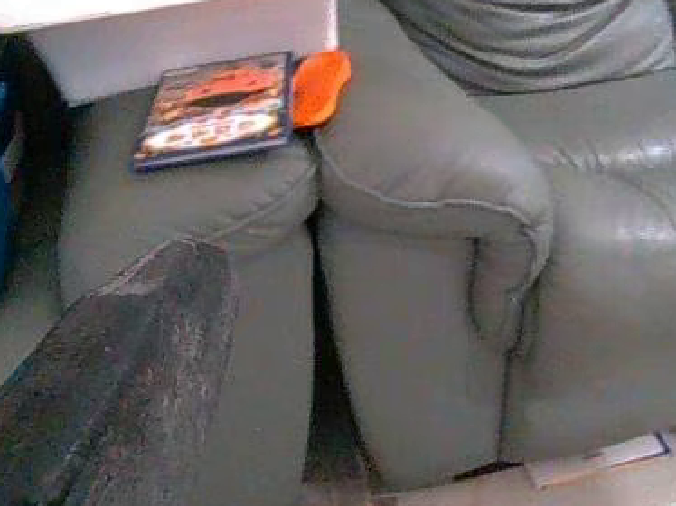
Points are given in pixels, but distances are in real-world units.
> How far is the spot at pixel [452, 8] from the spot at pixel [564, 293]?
roughly 51.2 cm
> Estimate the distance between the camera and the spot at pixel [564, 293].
The depth is 74.3 cm.
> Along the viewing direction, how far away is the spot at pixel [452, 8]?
It's about 104.8 cm away.
